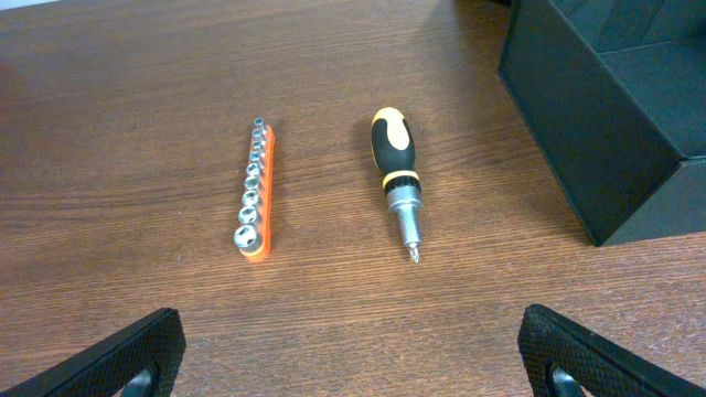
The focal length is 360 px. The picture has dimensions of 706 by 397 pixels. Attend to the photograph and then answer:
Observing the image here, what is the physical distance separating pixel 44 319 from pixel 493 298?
28.8 cm

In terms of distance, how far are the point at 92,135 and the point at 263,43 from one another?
0.634ft

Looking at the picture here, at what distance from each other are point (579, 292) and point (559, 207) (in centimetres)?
5.8

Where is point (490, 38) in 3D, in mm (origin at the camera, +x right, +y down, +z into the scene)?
(134, -158, 349)

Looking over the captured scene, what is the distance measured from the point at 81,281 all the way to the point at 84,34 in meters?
0.374

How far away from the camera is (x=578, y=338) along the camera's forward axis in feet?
0.240

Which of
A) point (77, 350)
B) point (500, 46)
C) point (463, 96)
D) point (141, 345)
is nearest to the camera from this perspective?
point (141, 345)

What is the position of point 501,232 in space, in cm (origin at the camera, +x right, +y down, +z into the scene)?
(9.6, 2.1, 23.1)

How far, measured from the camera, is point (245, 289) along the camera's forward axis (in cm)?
23.0

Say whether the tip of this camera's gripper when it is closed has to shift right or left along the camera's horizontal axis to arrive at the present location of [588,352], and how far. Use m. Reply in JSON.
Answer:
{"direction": "right", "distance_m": 0.047}

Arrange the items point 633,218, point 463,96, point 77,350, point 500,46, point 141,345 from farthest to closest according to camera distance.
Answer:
point 500,46 → point 463,96 → point 77,350 → point 633,218 → point 141,345

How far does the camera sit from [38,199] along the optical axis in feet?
0.978

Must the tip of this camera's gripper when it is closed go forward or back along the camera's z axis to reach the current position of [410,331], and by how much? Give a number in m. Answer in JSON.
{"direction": "forward", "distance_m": 0.108}

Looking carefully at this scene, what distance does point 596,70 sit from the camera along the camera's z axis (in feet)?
0.637

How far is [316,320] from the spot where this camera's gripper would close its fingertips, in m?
0.126

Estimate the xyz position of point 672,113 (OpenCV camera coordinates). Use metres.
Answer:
(0.240, -0.065, 0.266)

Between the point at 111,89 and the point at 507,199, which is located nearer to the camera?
the point at 507,199

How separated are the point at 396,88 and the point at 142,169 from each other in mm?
231

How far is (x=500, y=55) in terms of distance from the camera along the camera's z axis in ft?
0.993

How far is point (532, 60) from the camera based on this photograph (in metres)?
0.258

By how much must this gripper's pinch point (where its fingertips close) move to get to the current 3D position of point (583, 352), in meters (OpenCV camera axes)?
(0.047, -0.003, -0.024)

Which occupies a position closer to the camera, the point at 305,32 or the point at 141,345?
the point at 141,345

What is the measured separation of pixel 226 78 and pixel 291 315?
0.847 feet

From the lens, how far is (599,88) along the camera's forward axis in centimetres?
19.3

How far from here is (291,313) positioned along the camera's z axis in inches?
8.55

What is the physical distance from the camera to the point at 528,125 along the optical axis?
278mm

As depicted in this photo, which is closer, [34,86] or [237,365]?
[237,365]
